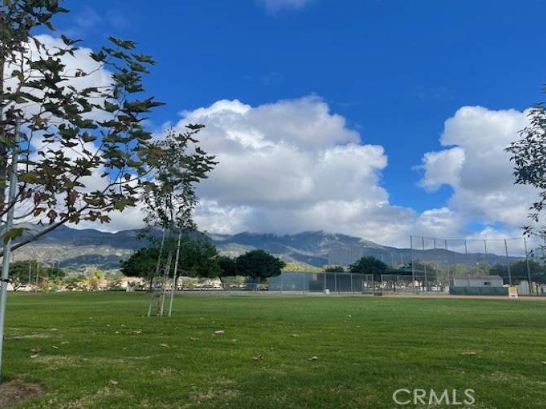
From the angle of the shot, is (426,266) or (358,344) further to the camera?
(426,266)

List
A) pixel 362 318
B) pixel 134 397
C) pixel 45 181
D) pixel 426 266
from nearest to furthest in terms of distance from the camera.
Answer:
pixel 45 181
pixel 134 397
pixel 362 318
pixel 426 266

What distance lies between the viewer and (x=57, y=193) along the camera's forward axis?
5.04m

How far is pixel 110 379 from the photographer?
21.8 feet

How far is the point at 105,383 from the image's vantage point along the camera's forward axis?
6447 mm

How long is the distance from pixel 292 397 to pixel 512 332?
30.9 ft

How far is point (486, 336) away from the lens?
11706 millimetres

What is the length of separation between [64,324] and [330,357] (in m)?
10.6

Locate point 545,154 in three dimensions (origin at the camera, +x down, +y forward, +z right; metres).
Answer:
(-1.48, 13.56, 8.03)

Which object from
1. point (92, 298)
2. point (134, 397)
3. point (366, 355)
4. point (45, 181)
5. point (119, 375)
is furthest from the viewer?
point (92, 298)

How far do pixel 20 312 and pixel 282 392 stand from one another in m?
19.9

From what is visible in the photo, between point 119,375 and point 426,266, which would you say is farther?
point 426,266

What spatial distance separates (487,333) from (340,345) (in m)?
5.01

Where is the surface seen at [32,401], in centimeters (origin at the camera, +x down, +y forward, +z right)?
(242, 566, -296)

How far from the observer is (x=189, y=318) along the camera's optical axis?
17549 mm

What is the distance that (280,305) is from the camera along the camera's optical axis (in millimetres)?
31156

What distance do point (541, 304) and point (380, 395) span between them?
3332cm

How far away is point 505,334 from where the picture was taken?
12.2 m

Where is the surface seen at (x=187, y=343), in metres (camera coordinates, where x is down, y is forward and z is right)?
(3.15, 10.47, -1.93)

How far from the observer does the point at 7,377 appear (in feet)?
22.7

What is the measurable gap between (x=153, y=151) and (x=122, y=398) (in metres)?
3.11

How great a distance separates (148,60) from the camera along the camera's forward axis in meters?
4.85
